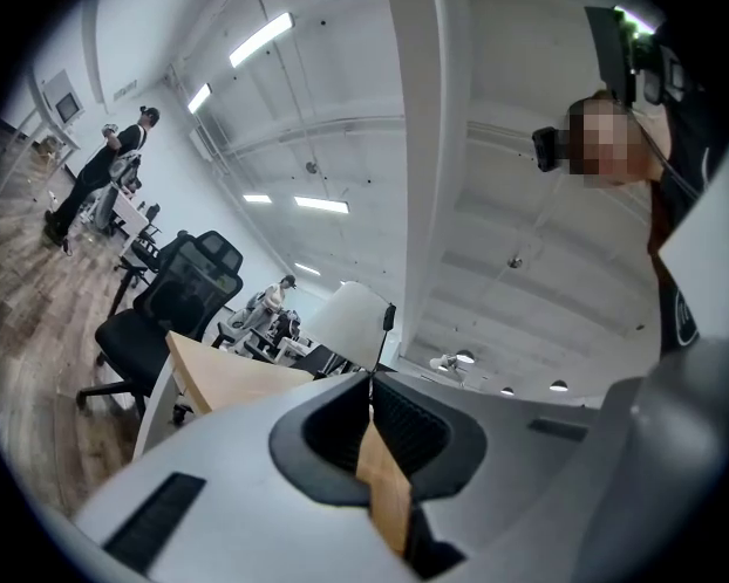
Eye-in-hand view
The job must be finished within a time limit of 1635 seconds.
Which lies at the greater depth: the point at (512, 285) or the point at (307, 268)?
the point at (307, 268)

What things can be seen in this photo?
There are black office chairs, tables, ceiling lights, several people, a wooden floor and part of a grey gripper.

Please tell me the depth of the lamp @ (346, 329) as seen from the camera. Roughly is fine. Say it as you would aloud.
thirty-seven centimetres

Is it the case that the point at (293, 214) lies farther from the camera than the point at (363, 355)? True or false?
true

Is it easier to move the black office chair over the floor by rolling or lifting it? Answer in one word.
Rolling

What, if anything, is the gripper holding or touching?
A light brown, wood-like piece shows between the dark jaws, but it isn't clear whether the gripper is holding or touching it.

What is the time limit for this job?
The time limit is 1635 seconds.

